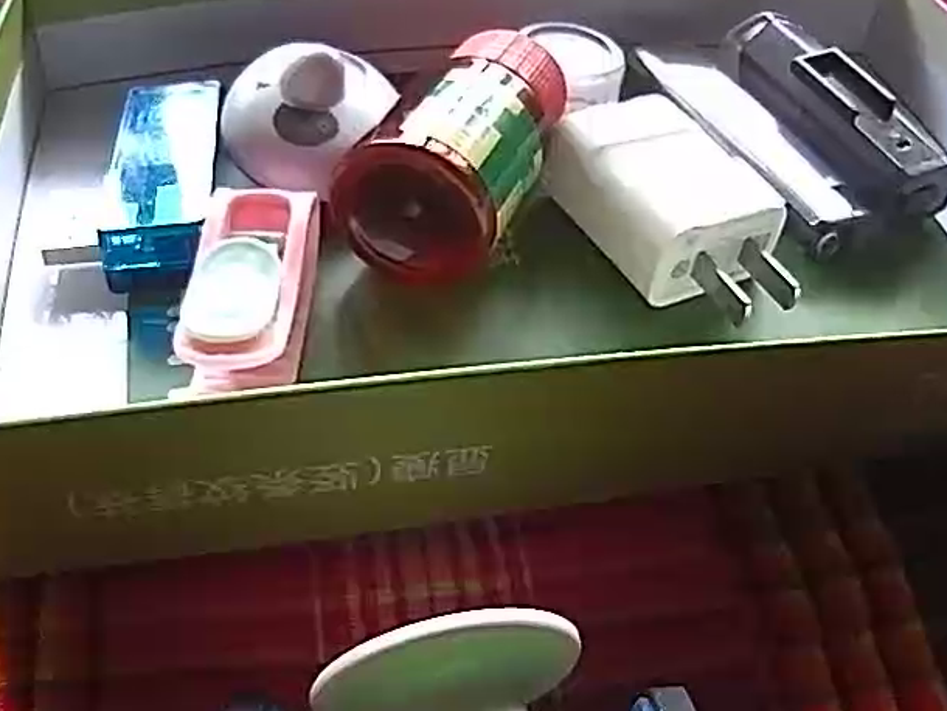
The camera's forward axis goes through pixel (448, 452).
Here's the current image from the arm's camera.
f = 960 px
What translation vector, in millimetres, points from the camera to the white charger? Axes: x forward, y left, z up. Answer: [172, -39, 51]
